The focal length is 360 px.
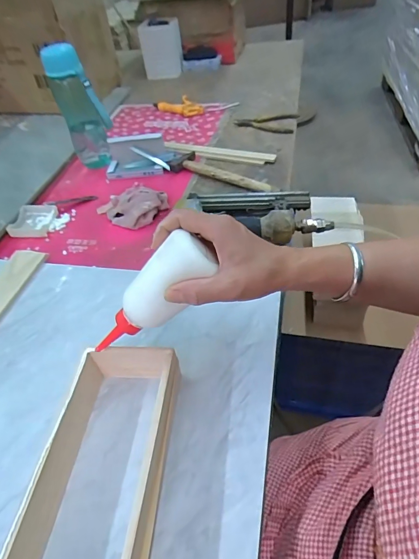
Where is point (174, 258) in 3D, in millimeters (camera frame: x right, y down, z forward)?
(-32, -19, 326)

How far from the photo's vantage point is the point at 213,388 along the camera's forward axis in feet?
1.315

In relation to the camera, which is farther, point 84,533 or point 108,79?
point 108,79

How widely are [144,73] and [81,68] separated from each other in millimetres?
649

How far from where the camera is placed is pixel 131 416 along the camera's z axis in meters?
0.388

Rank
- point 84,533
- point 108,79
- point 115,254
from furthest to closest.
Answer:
point 108,79 → point 115,254 → point 84,533

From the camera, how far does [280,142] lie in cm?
80.7

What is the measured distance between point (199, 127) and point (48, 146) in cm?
37.2

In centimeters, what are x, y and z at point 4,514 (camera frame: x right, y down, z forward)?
(-19.3, 22.1, 33.5)

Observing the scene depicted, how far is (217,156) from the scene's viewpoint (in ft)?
2.581

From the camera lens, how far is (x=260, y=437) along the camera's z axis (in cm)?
36.3

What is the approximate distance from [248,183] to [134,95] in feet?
2.191

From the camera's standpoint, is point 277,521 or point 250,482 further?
point 277,521

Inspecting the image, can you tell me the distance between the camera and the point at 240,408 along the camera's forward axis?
1.262ft

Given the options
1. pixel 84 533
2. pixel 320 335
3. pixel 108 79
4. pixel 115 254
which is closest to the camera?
pixel 84 533

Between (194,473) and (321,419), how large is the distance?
2.746 ft

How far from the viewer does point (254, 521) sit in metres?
0.309

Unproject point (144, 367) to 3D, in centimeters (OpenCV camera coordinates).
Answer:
(-7.3, 9.8, 39.6)

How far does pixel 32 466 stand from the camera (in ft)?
1.195

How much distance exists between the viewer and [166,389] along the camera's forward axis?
34.7 centimetres

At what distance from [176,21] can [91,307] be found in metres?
1.078

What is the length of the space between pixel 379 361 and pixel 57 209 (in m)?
0.762

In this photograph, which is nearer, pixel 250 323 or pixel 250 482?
pixel 250 482
